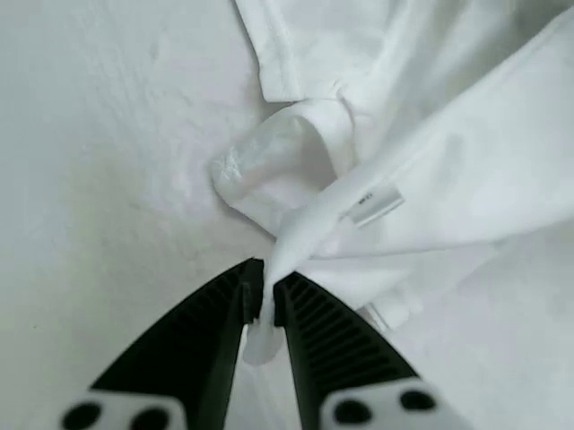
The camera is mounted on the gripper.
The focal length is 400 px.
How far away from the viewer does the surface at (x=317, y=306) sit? The depth is 111 millimeters.
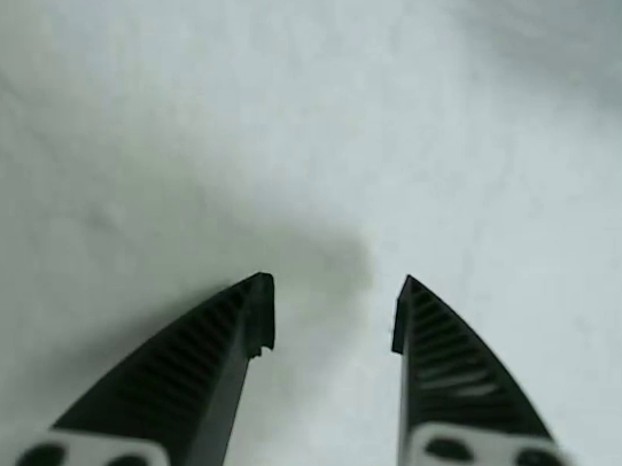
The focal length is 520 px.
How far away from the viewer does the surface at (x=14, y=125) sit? The depth is 115 millimeters.
